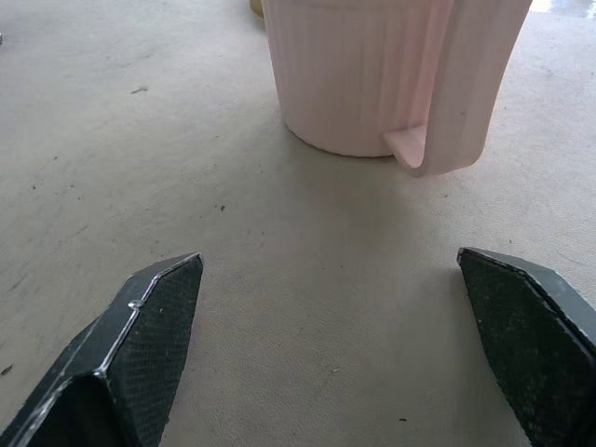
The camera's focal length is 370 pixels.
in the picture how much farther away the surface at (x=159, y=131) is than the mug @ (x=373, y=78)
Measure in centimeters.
Roughly 5.5 cm.

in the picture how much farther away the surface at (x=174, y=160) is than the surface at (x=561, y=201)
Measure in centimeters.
Roughly 3.1 cm.

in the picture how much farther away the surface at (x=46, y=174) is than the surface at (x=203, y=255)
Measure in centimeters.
Roughly 3.5 cm.

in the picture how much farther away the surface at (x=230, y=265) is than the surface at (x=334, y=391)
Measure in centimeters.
Roughly 2.6 cm.

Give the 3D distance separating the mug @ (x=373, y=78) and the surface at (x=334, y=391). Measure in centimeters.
Roughly 8.8 cm.

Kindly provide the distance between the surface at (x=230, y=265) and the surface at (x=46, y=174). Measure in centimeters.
Roughly 9.9 cm.

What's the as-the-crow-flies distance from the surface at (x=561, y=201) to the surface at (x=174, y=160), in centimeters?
Roughly 14.2 cm.

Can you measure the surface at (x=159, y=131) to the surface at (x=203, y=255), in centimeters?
Roughly 7.8 cm.

